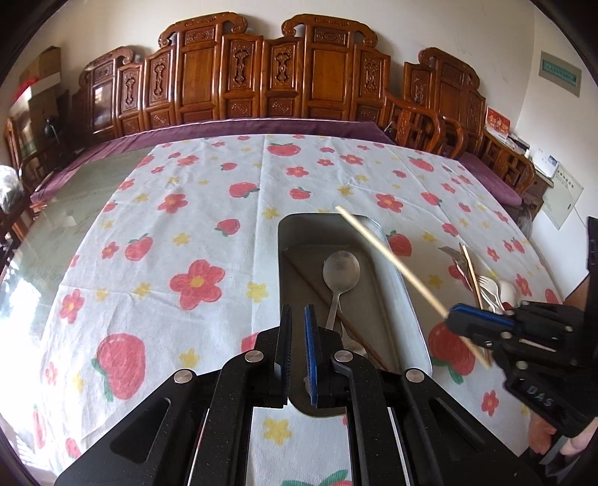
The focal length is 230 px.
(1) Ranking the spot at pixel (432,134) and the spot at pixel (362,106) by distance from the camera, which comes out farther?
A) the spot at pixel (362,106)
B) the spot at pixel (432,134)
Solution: A) the spot at pixel (362,106)
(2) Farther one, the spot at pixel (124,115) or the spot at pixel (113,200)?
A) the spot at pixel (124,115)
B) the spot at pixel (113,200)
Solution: A) the spot at pixel (124,115)
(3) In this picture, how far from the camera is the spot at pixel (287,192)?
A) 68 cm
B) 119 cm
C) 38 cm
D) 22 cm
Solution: C) 38 cm
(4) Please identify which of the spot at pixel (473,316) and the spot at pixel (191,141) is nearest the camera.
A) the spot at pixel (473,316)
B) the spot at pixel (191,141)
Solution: A) the spot at pixel (473,316)
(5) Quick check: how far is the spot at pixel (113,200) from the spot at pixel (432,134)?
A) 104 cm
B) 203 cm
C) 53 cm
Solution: A) 104 cm
